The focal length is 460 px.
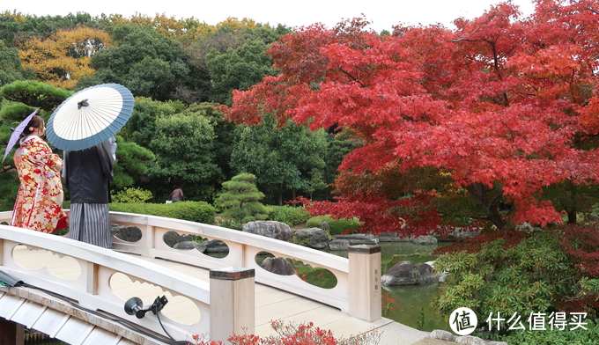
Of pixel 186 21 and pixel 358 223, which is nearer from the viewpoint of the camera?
pixel 358 223

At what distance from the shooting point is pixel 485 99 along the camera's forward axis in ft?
19.0

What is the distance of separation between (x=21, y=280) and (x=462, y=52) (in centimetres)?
553

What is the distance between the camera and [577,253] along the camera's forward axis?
4.39 m

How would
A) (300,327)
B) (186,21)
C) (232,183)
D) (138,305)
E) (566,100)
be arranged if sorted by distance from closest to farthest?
(300,327) → (138,305) → (566,100) → (232,183) → (186,21)

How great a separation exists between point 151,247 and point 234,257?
4.82 ft

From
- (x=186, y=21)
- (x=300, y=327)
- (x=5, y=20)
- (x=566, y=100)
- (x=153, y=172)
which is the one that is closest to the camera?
(x=300, y=327)

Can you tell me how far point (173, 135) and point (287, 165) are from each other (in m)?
4.62

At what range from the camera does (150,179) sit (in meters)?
19.1

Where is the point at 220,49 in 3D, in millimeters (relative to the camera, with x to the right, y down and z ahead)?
(-4192, -6534, 24641)

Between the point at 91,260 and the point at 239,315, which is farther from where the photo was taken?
the point at 91,260

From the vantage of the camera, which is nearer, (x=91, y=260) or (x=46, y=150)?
(x=91, y=260)

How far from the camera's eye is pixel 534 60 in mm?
4758

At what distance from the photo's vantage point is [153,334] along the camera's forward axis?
3.44m

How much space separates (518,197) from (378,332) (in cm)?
200

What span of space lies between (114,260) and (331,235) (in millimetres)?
12766

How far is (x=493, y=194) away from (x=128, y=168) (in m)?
8.19

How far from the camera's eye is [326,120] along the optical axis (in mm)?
5047

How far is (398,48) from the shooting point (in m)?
5.59

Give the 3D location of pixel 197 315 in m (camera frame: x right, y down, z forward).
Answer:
(-0.86, 1.20, 3.90)

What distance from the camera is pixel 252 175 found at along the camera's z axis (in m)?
15.2

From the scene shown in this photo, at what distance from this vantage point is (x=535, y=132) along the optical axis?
445 centimetres

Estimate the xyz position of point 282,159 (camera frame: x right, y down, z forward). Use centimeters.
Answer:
(-69, -51, 1864)
